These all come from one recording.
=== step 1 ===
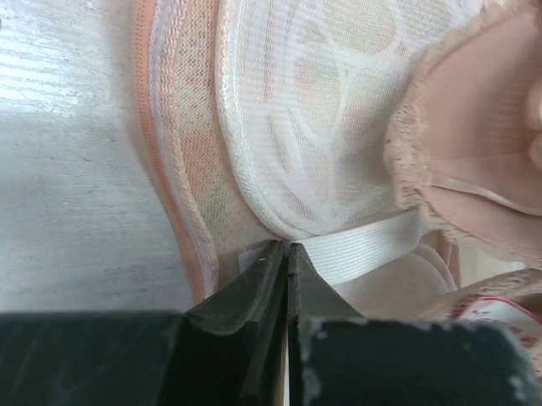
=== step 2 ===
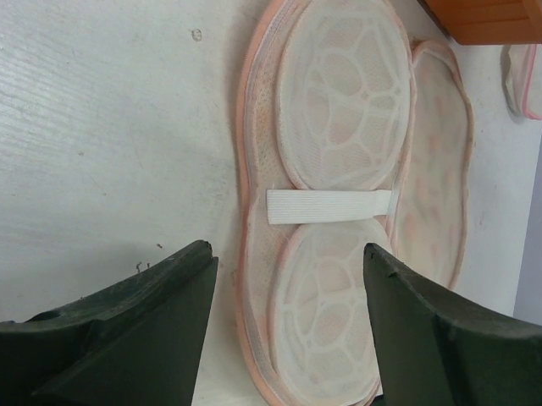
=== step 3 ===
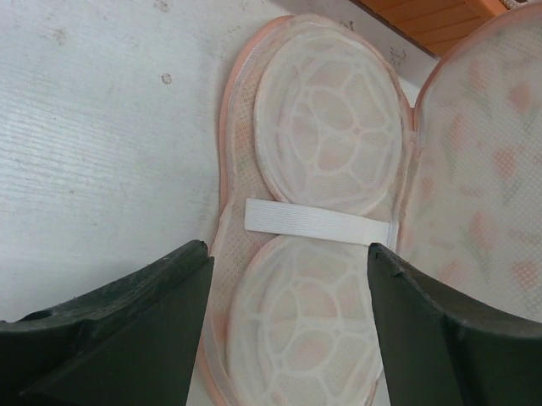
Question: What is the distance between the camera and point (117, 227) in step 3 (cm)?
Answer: 21.8

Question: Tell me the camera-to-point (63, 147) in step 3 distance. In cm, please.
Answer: 20.4

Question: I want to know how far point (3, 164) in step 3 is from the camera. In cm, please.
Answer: 19.0

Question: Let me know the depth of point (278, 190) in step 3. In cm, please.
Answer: 27.0

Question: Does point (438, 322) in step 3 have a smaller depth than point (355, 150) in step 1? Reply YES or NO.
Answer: YES.

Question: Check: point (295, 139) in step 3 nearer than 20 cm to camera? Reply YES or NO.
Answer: NO.

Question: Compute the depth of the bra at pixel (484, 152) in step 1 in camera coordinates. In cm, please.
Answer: 15.4

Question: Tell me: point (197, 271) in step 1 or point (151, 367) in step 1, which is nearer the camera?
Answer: point (151, 367) in step 1

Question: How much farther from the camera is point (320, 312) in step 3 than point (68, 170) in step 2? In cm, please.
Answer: 11.4

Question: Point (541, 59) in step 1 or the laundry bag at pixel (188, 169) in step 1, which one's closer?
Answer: laundry bag at pixel (188, 169) in step 1

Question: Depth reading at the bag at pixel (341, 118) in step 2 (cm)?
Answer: 28.3

